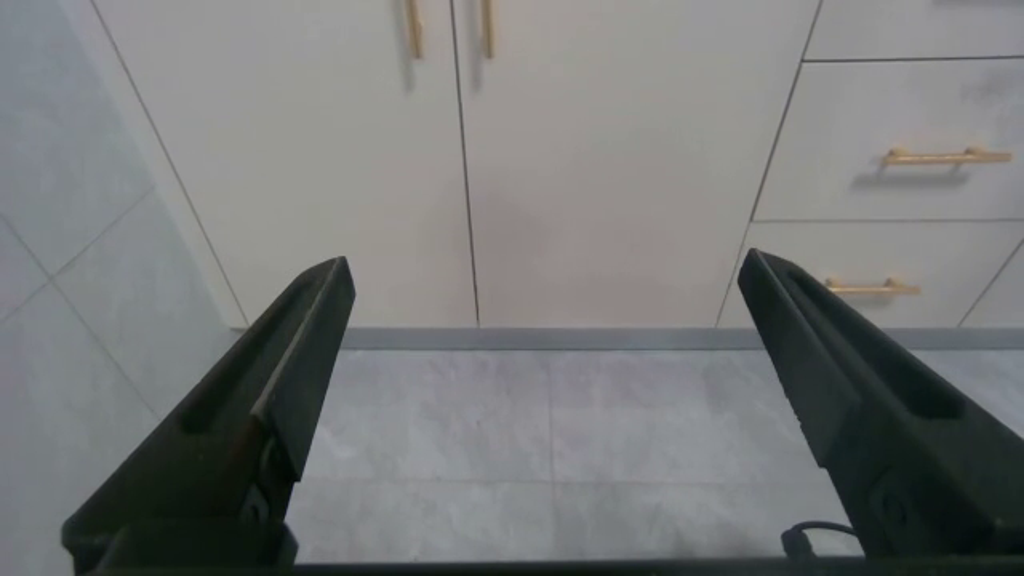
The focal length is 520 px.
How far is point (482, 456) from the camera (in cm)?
84.9
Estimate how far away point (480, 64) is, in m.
0.619
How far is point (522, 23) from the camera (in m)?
0.588
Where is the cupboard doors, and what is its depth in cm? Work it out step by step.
Pixel: (623, 160)
Endpoints: (468, 163), (765, 163)
Apparent size = 765 - 468 = 297 px
Real size ≈ 40.3 cm
Distance from the camera = focal length · real size / apparent size = 520 · 40.3 / 297 = 70.6 cm
